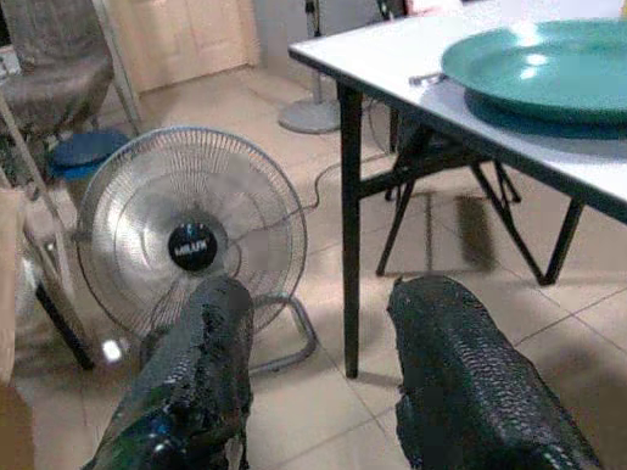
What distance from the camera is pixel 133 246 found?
93.8cm

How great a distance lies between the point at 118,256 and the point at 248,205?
27.0 cm

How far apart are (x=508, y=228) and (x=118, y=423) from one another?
46.42 inches

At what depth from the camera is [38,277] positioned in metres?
0.994

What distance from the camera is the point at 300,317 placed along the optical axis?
1.165 metres

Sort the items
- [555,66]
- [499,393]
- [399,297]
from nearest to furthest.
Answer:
1. [499,393]
2. [399,297]
3. [555,66]

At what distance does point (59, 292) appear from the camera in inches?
40.96

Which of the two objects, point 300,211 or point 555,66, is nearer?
point 555,66

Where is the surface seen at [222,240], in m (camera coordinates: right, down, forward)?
(-0.181, 0.011, 0.969)

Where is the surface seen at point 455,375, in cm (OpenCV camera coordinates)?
(1.9, 1.9, 6.7)

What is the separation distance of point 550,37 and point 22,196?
656mm

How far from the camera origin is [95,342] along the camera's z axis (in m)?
1.174

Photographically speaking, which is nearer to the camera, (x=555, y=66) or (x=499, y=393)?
(x=499, y=393)

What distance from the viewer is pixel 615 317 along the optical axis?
1105mm

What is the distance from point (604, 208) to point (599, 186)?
0.015 meters

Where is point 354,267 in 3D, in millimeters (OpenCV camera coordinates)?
(71, 56, 867)

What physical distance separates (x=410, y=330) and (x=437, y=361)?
0.040 ft

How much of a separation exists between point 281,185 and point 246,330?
89.9cm

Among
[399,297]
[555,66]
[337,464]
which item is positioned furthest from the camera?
[337,464]

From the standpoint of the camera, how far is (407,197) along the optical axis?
108.4cm

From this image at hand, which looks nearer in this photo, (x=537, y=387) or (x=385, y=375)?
(x=537, y=387)

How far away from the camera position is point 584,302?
45.04 inches

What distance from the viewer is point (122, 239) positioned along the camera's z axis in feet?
3.054
